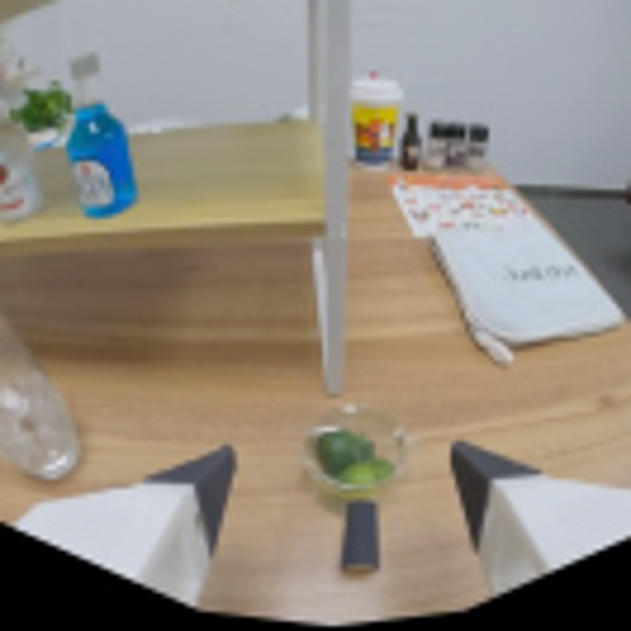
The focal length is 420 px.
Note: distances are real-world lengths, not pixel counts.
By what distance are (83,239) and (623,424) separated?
43.8cm

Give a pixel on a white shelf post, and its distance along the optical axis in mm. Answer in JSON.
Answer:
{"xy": [334, 125], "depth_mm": 182}

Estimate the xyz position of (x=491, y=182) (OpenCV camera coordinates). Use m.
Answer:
(0.299, -0.219, 0.633)

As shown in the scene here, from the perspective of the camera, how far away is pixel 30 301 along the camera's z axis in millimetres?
410

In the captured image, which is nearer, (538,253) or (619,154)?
(538,253)

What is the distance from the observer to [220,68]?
168.3 cm

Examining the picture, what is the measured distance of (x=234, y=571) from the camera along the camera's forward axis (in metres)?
0.222

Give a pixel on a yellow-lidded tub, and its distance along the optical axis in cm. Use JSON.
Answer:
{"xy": [372, 116], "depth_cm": 58.3}

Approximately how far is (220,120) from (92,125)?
6.188 feet

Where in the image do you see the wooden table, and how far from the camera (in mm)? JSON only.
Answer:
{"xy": [158, 348], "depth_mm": 367}

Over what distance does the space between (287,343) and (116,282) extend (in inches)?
8.74

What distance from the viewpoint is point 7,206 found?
0.217 metres

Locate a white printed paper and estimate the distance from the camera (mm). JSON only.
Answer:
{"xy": [524, 272], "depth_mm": 412}

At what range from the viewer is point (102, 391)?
0.326m

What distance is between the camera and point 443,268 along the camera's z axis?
1.452ft

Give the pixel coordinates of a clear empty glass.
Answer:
(11, 396)

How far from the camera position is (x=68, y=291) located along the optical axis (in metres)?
0.426

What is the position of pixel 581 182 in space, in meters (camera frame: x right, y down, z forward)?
(1.729, -0.806, 2.190)

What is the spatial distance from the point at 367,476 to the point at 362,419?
1.59 inches

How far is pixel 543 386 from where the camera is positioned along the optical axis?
0.323m

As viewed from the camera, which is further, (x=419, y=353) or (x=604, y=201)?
(x=604, y=201)

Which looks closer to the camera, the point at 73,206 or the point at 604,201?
the point at 73,206

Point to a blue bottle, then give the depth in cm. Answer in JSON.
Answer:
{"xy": [97, 163], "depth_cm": 20.4}
